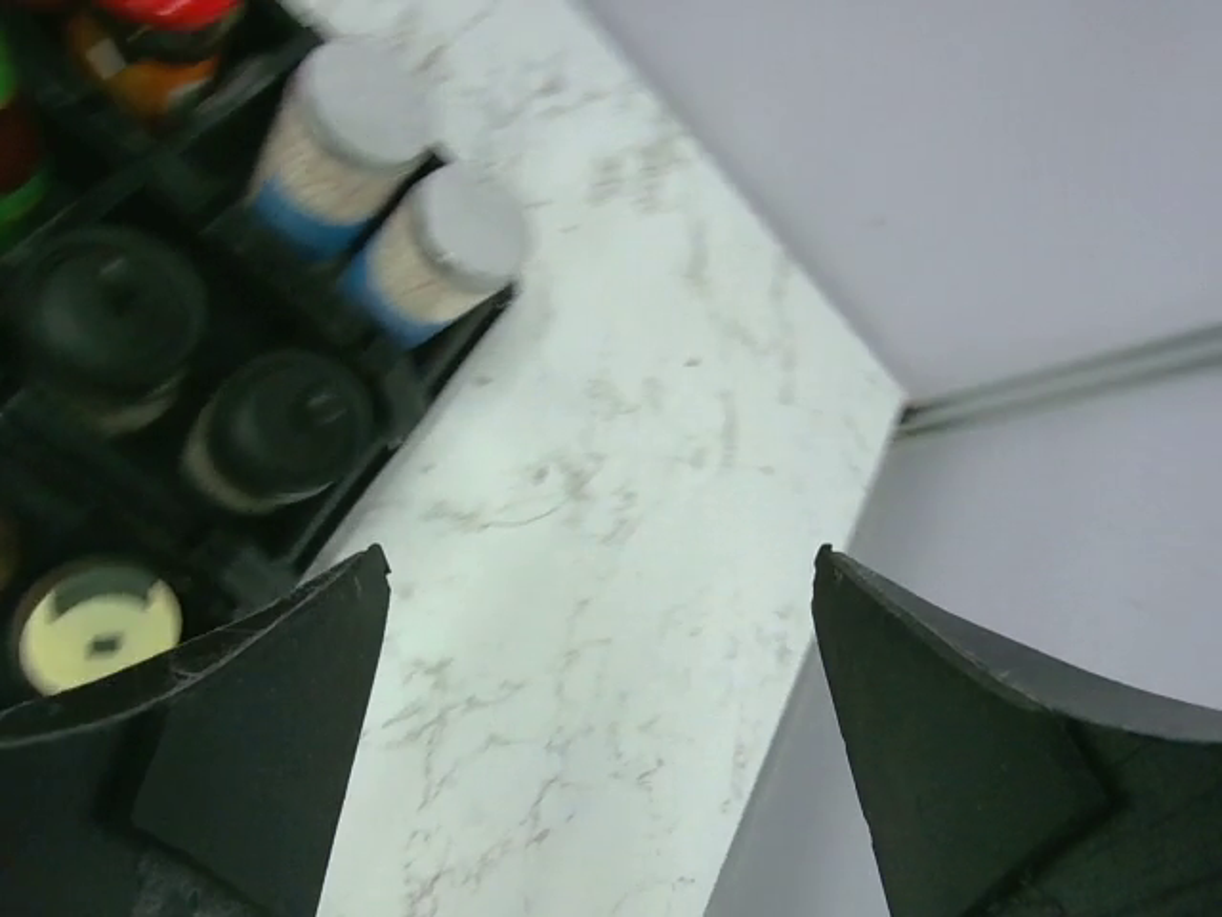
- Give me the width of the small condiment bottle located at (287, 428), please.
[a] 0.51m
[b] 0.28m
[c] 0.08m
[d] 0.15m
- c
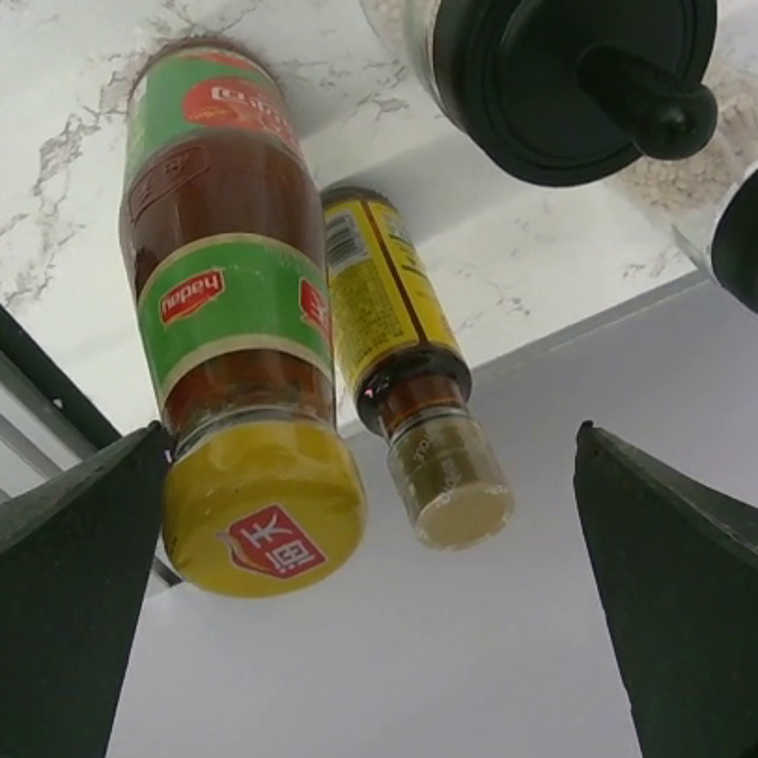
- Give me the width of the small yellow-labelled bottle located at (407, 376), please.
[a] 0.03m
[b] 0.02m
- a
